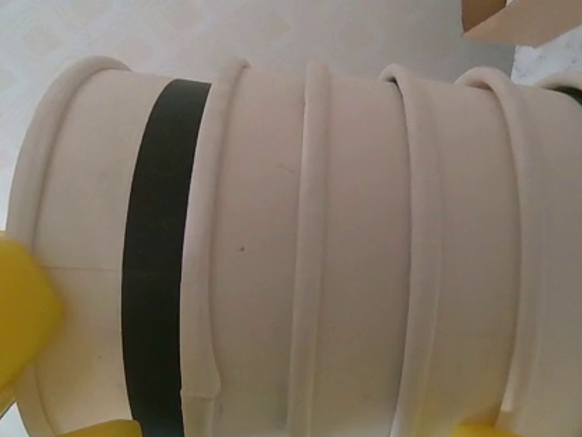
Estimate the camera's range to the point at 274,422. Measure in centimetres.
Answer:
approximately 8.8 cm
How far does the takeout coffee cup at 126,289 lie from the point of view of this shot? Measure in centimetres.
Answer:
approximately 8.1 cm
What's the length of the vector from the takeout coffee cup at 126,289 to the point at 122,112? Measure in centimetres.
Answer:
approximately 3.0 cm
I want the one farther from the camera, the point at 370,92 or the point at 339,6.
Answer:
the point at 339,6
Based on this photo, what's the distance between the point at 339,6 and the point at 253,335? Measure in centimetres.
Answer:
approximately 44.0 cm
How far apart are the point at 274,422 and the point at 230,41 in real space, point to point? Measure in centimetres.
Answer:
approximately 42.8 cm
Can you estimate how far the point at 170,402 is from the point at 370,92? Measure in centimetres.
Answer:
approximately 6.1 cm
